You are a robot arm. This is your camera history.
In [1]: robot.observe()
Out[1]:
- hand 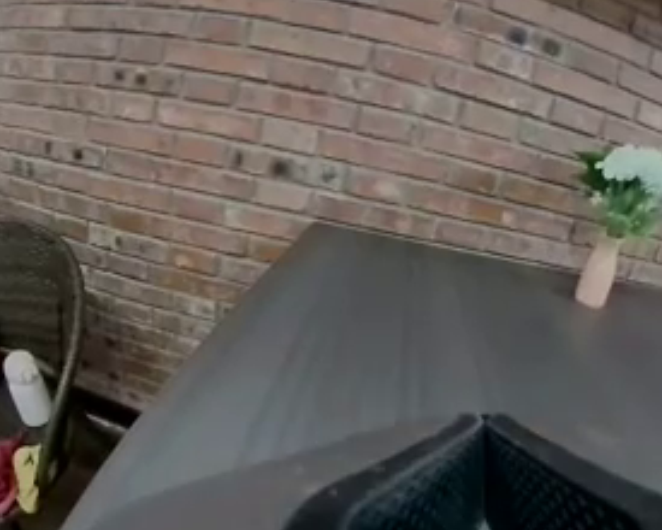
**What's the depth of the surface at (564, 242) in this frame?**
64.0 cm.

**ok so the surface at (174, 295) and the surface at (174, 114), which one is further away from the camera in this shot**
The surface at (174, 295).

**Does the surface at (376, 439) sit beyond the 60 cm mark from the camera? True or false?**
False.

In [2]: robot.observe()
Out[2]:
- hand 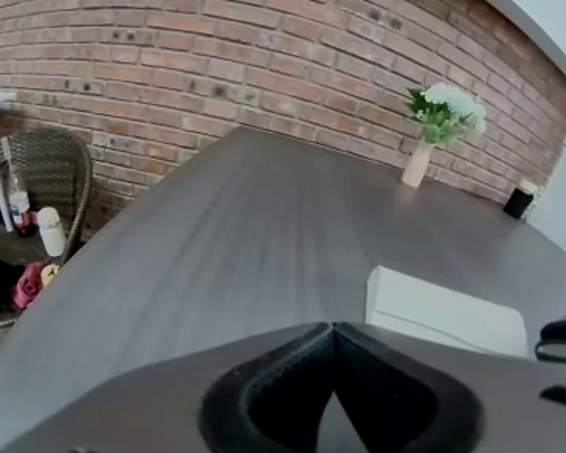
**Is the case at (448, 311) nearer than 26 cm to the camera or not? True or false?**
True.

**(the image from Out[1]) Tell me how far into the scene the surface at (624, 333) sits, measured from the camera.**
42.5 cm.

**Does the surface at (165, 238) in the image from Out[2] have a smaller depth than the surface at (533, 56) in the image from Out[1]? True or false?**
True.

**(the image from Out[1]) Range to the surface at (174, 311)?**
89.8 cm.

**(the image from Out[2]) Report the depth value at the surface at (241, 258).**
21.8 cm.

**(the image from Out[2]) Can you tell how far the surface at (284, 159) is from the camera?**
49.8 cm.

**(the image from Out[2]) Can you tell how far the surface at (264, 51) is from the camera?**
57.2 cm.

